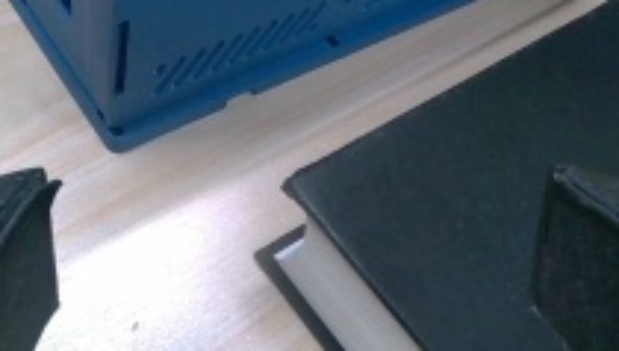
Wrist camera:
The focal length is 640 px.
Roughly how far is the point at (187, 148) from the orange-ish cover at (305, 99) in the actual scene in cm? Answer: There isn't an orange-ish cover in this view.
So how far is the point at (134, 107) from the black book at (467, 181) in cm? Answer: Approx. 8.9 centimetres
